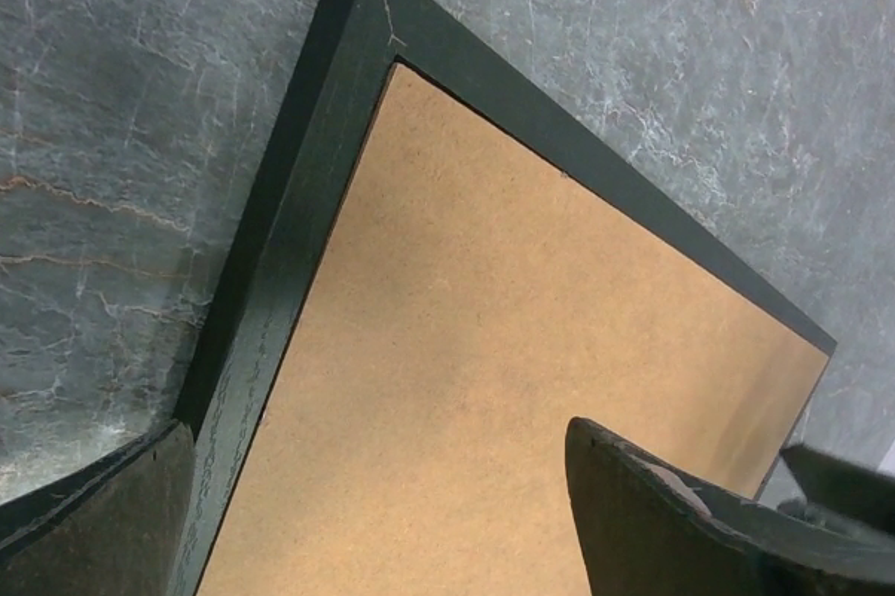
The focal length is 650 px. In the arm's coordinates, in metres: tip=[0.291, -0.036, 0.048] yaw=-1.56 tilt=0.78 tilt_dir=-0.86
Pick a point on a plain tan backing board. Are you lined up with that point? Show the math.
Plain tan backing board: at (507, 315)
Where the gripper would land, going straight down: (302, 386)
Gap right in the picture ≈ 0.080 m
Gap up in the picture ≈ 0.002 m
Picture right, in the arm's axes = (cos(yaw), sin(yaw)) = (cos(-1.56), sin(-1.56)) = (0.011, -1.000)
Picture up, in the arm's axes = (-sin(yaw), cos(yaw)) = (1.000, 0.011)
Move = gap right × picture right + gap up × picture up = 0.080 × (0.011, -1.000) + 0.002 × (1.000, 0.011) = (0.003, -0.080) m
Target = tip + move = (0.291, -0.036) + (0.003, -0.080) = (0.294, -0.116) m
Length of the move = √(0.003² + (-0.080)²) = 0.080 m
Lined up (within 0.02 m)? 0.080 ≥ 0.02, so no
